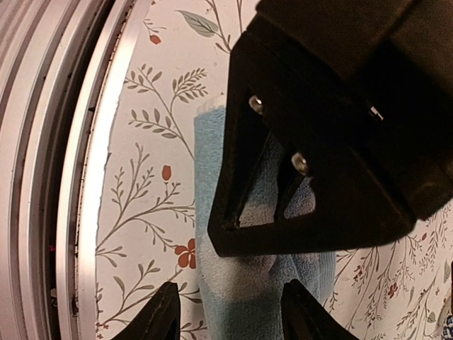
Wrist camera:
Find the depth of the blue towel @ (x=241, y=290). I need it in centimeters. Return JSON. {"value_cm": 10}
